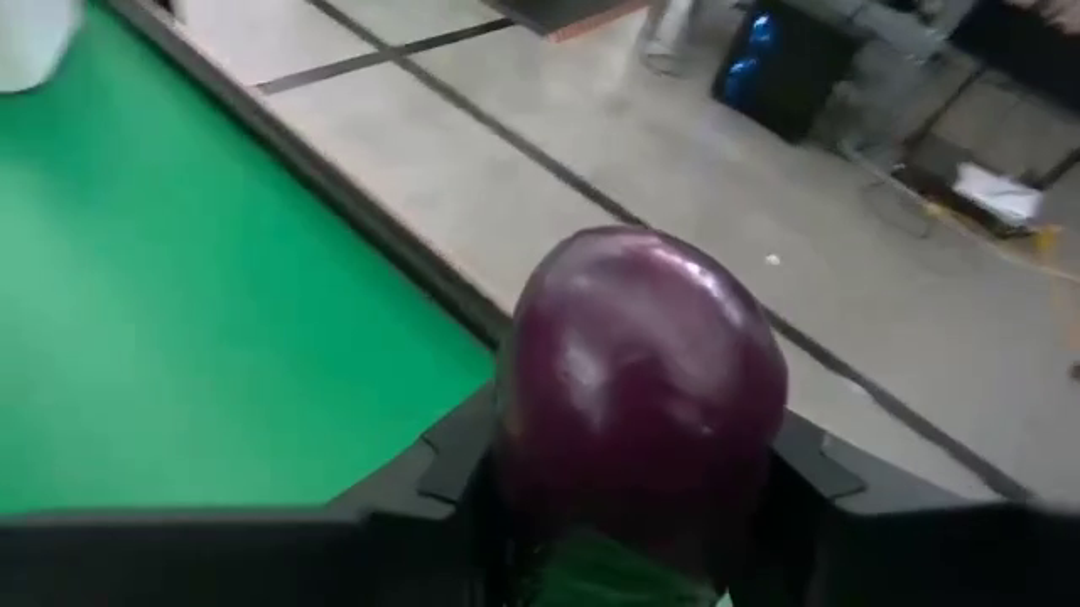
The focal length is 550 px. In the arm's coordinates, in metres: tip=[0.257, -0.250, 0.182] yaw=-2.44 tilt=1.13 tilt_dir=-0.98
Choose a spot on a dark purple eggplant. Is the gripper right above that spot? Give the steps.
Dark purple eggplant: at (642, 373)
Where the gripper would land: (591, 396)
Gap right in the picture ≈ -0.008 m (measured parallel to the ground, though from here the point appears right of the landing spot)
Gap up in the picture ≈ -0.023 m (measured parallel to the ground, though from here the point appears above the landing spot)
Picture right, in the arm's axes = (cos(yaw), sin(yaw)) = (cos(-2.44), sin(-2.44)) = (-0.764, -0.645)
Picture up, in the arm's axes = (-sin(yaw), cos(yaw)) = (0.645, -0.764)
Move = gap right × picture right + gap up × picture up = -0.008 × (-0.764, -0.645) + (-0.023) × (0.645, -0.764) = (-0.009, 0.023) m
Target = tip + move = (0.257, -0.250) + (-0.009, 0.023) = (0.248, -0.227) m
Distance to move = √((-0.009)² + 0.023²) = 0.025 m
Lined up (within 0.02 m)? 0.025 ≥ 0.02, so no
